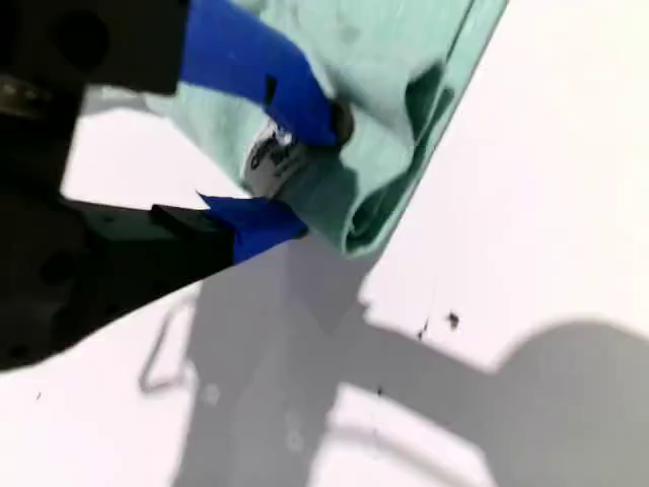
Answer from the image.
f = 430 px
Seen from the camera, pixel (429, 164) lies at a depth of 10 cm.
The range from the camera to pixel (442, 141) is 10 cm.
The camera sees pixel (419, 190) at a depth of 10 cm.
